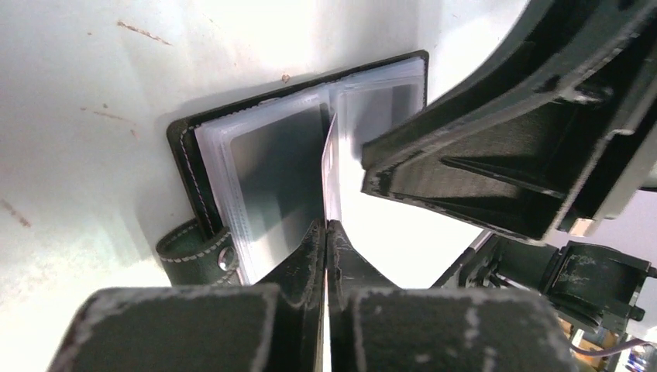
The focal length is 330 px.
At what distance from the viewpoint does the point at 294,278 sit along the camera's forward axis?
83mm

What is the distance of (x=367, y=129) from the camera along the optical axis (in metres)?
0.182

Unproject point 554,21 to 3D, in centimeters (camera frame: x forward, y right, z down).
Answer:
(14.7, 10.0, -7.4)

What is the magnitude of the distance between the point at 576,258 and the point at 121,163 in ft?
1.457

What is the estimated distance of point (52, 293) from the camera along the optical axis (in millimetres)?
110

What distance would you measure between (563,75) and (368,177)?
0.267 feet

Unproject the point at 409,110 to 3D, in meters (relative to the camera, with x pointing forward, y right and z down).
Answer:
(0.201, 0.048, -0.047)

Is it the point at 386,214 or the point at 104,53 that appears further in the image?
the point at 386,214

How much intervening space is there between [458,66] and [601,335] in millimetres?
359

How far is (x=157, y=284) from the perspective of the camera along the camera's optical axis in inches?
5.47

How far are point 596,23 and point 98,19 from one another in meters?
0.166

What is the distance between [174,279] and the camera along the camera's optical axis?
12.4 centimetres

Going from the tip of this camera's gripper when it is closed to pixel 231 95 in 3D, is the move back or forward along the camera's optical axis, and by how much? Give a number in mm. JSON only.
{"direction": "back", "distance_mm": 18}

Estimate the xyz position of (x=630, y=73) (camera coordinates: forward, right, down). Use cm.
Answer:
(11.4, 10.4, -4.0)

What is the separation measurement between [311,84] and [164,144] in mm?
70

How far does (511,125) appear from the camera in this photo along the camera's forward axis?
0.134 m

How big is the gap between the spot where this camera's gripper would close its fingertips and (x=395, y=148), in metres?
0.048

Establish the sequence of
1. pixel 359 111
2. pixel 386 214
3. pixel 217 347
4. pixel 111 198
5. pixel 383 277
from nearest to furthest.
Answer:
pixel 217 347, pixel 383 277, pixel 111 198, pixel 359 111, pixel 386 214

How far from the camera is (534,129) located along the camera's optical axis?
13.4 centimetres

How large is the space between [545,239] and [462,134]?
58mm

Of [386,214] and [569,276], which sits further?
[569,276]

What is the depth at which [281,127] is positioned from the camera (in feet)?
0.455

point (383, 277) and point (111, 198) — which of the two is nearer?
point (383, 277)

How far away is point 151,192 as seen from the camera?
122 mm

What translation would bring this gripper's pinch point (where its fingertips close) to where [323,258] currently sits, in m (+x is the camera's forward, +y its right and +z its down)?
(-0.049, -0.001, 0.004)

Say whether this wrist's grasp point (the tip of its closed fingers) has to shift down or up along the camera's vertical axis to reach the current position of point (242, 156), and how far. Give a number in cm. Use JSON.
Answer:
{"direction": "up", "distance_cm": 2.9}

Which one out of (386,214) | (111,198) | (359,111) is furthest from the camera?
(386,214)
